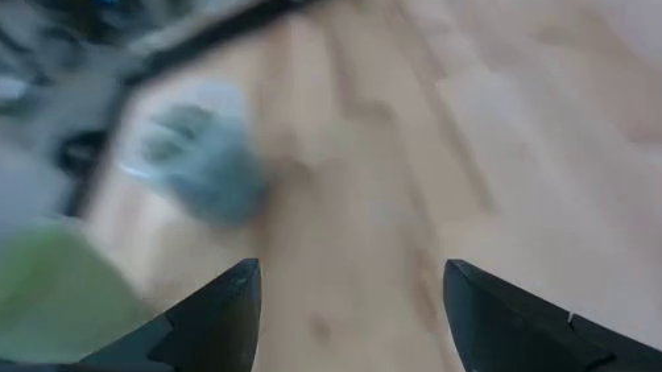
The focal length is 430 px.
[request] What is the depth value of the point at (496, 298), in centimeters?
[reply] 8.2
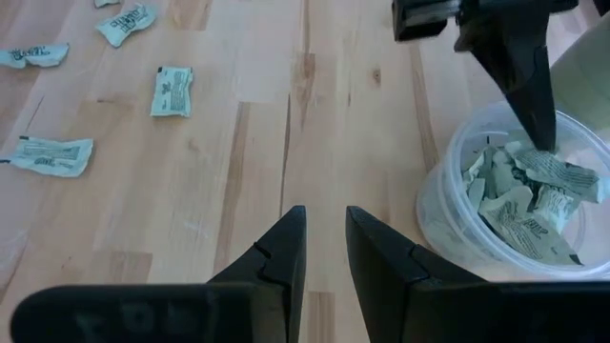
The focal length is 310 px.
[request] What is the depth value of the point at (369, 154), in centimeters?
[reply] 26.6
